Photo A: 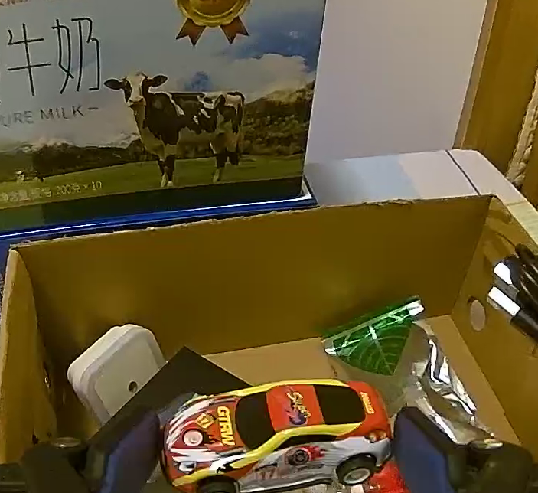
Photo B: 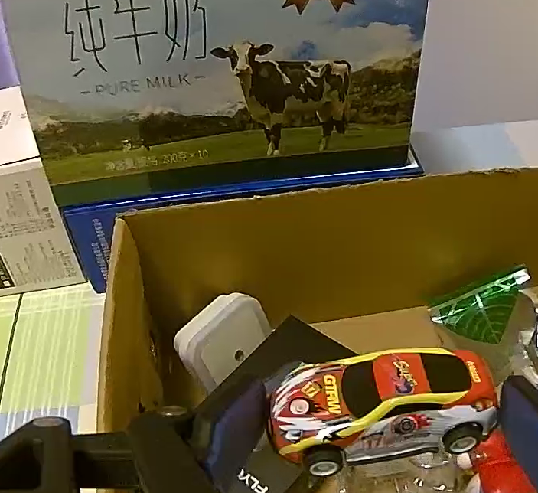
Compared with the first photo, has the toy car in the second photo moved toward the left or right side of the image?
Right
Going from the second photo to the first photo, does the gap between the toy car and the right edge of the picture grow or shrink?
Grow
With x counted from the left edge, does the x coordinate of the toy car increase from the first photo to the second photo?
Yes
